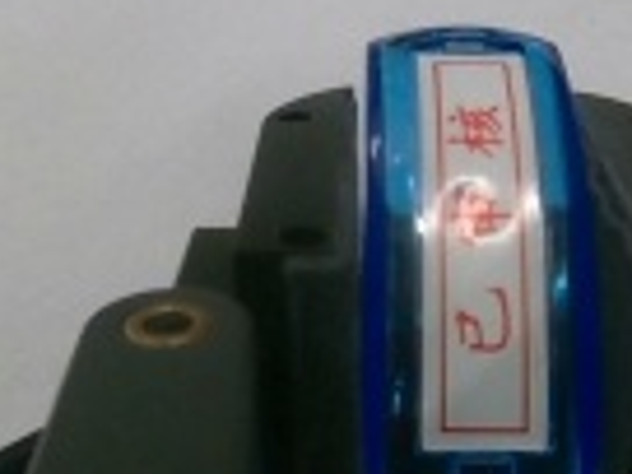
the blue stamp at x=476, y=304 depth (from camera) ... 8.4 cm
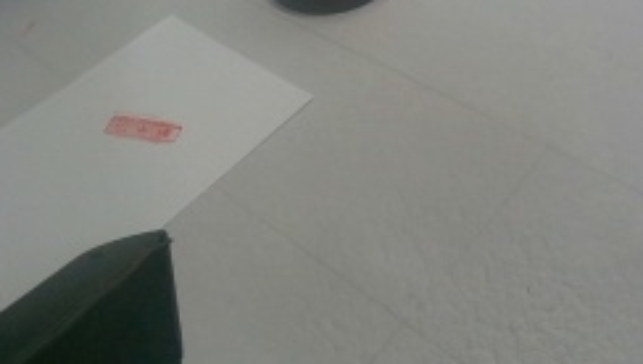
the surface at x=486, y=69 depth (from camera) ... 24.8 cm
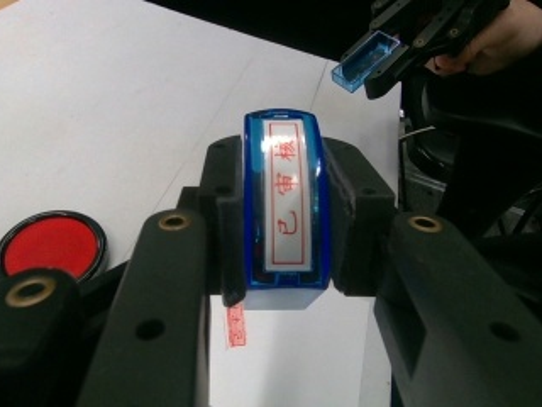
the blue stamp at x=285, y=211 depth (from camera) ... 8.6 cm
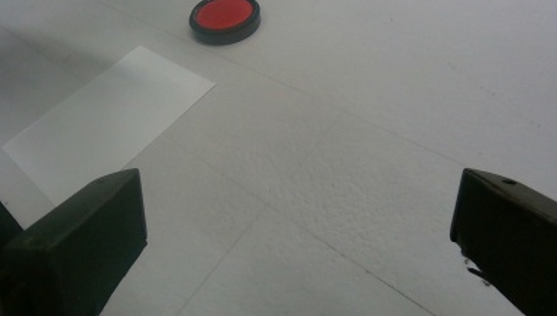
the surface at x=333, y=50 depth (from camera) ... 27.2 cm
